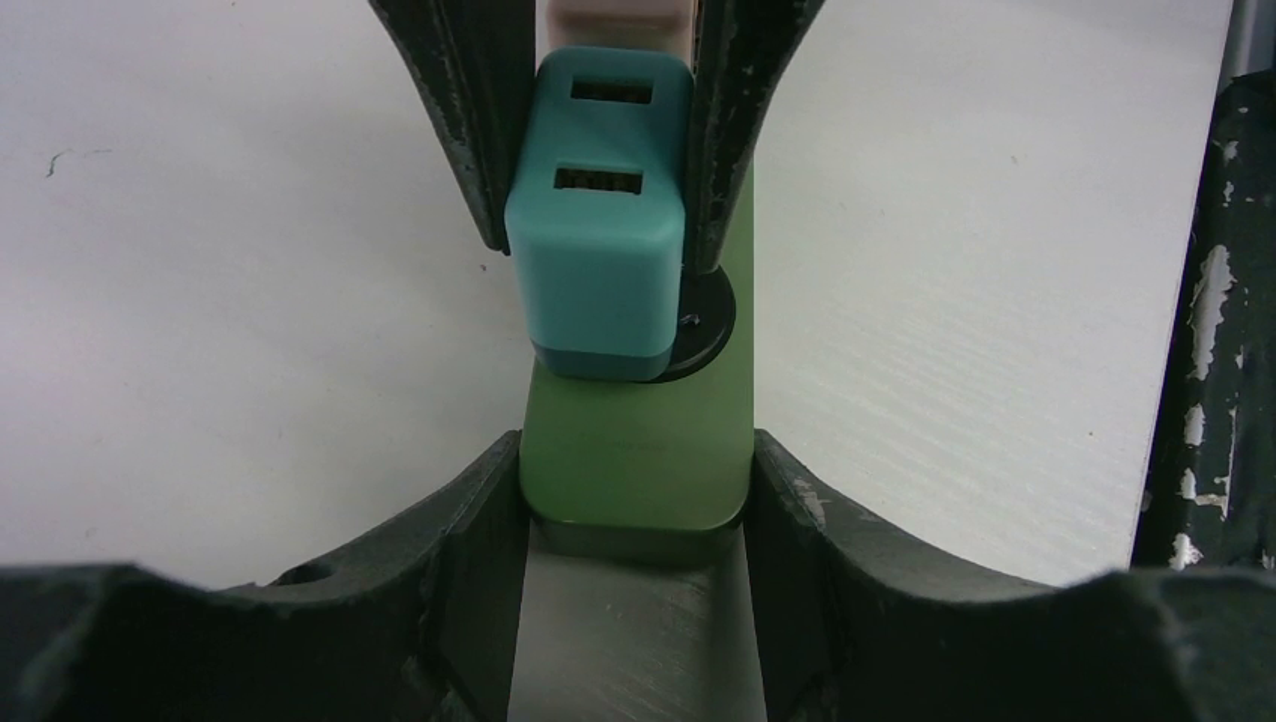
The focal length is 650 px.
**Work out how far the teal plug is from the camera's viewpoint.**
8.9 cm.

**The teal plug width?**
2.5 cm.

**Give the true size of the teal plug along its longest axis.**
5.6 cm.

